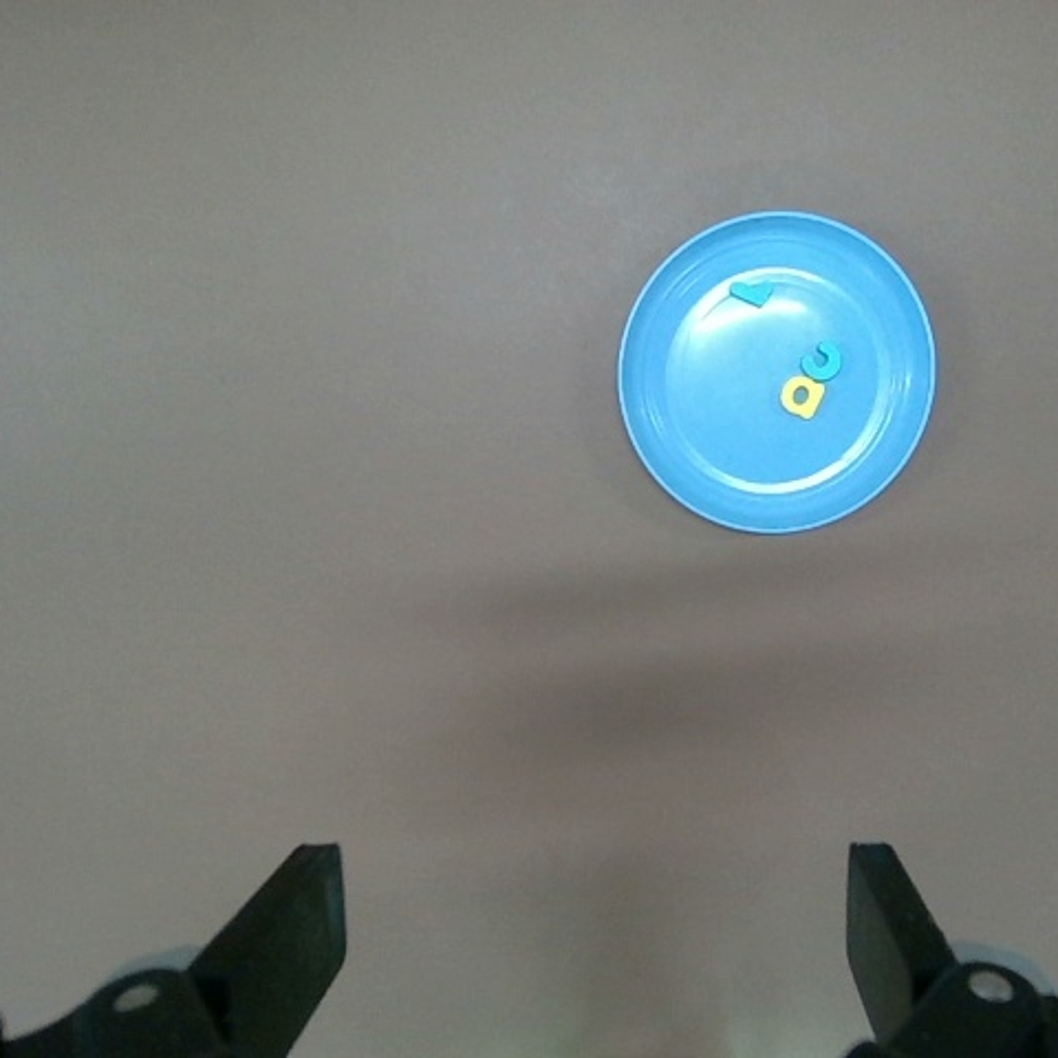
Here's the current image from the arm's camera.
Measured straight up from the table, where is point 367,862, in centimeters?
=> 0.0
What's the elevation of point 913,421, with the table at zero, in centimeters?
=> 1.9
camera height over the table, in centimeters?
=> 56.4
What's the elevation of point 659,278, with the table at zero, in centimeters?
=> 2.0
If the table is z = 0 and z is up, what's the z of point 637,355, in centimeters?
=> 1.6
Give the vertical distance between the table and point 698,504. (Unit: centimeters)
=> 1.8
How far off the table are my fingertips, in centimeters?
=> 41.4
